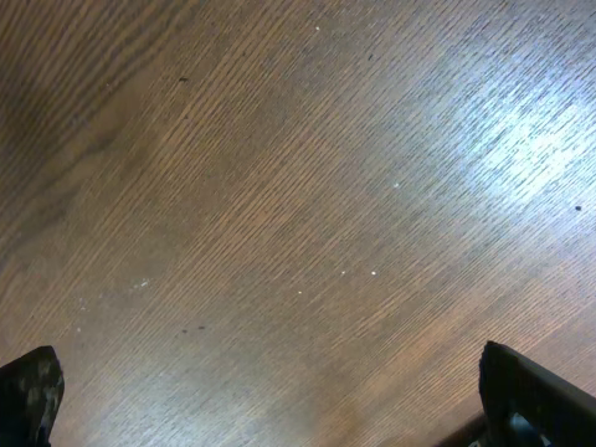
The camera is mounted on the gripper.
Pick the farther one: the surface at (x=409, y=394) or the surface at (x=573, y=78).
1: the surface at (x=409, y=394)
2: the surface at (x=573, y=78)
1: the surface at (x=409, y=394)
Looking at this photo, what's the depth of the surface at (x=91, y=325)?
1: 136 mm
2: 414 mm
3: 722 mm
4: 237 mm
4: 237 mm
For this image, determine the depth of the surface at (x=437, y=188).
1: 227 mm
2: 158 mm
1: 227 mm
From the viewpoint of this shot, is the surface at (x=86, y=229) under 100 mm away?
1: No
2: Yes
1: No
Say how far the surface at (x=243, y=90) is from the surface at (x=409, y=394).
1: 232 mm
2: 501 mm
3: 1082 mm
1: 232 mm
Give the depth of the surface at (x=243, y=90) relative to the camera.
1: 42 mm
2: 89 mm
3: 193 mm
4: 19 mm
3: 193 mm
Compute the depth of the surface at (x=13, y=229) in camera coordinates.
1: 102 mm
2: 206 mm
2: 206 mm
